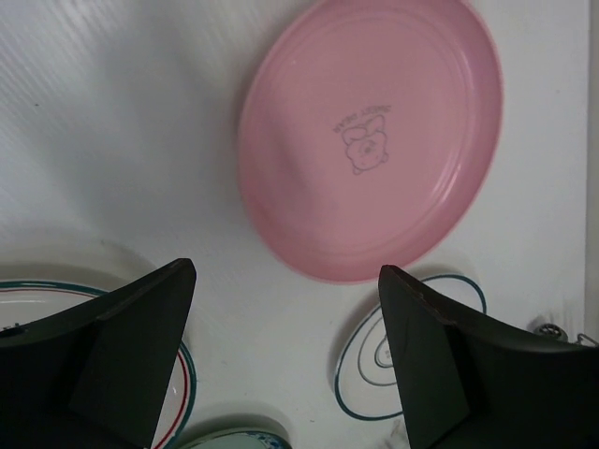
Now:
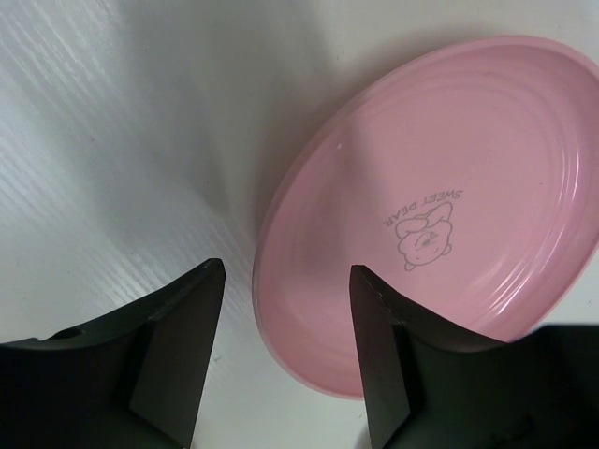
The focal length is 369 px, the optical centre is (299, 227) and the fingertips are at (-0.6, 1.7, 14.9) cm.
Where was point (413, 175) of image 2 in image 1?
[351, 90]
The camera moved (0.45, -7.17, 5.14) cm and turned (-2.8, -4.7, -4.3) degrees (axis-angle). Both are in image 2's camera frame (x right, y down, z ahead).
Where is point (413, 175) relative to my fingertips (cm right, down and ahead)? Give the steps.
Match in image 1: (351, 90)
Lens distortion: small
With the camera's turn undone = (351, 90) rotated by (2.8, 4.7, 4.3) degrees = (395, 72)
Parallax in y = 72 − 175 = -103 px
Pixels from centre = 72 − 227 = -155 px
Depth = (focal length × move down − pixels from centre × move ahead) / parallax = (369 × (-7.17) − (-155) × 5.14) / (-103) = (-2645.73 − (-796.7)) / (-103) = -1849.03 / (-103) = 18.0 cm
Right of the camera = (x − centre x) × depth / focal length = (413 − 299) × 18.0 / 369 = 5.6 cm
Down from the camera = (y − centre y) × depth / focal length = (175 − 227) × 18.0 / 369 = -2.5 cm
From the fingertips = (right, down, depth) − fingertips = (5.6, -2.5, 18.0) − (-0.6, 1.7, 14.9) = (6.2, -4.2, 3.1) cm
If I closed now, would that point be between the fingertips? no
